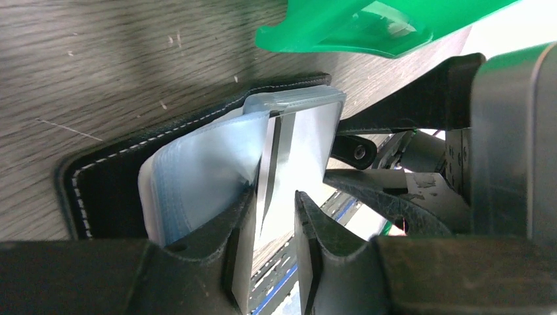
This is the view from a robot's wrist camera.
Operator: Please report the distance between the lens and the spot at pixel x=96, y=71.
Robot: About 3.1 inches.
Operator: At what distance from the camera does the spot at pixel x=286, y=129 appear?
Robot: The spot at pixel x=286, y=129 sits about 5.3 inches away.
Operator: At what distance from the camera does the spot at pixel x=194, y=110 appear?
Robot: The depth is 4.4 inches.
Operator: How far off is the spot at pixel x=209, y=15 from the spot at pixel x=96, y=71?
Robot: Best guess: 1.6 inches.
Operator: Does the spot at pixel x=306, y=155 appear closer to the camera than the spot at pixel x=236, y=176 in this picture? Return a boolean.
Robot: False
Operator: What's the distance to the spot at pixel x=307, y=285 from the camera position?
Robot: Somewhere near 3.3 inches.
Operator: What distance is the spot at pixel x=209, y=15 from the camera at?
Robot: The depth is 3.9 inches.
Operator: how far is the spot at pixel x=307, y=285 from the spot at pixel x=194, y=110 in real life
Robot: Somewhere around 3.0 inches.
